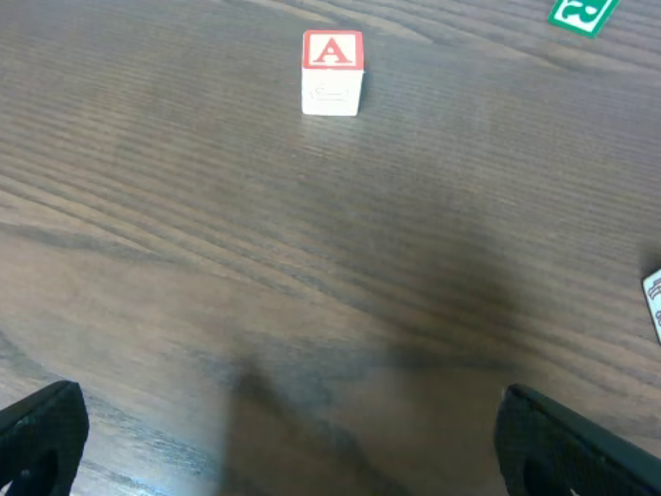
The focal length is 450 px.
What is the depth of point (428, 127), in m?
0.236
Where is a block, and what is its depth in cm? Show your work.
Pixel: (331, 47)
Edge pixels: (332, 31), (332, 115)
Apparent size = 115 − 31 = 84 px
Physical size ≈ 4.1 cm
Distance from the camera = focal length × physical size / apparent size = 450 × 4.1 / 84 = 22.0 cm
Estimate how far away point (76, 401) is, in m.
0.093
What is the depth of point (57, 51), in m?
0.271
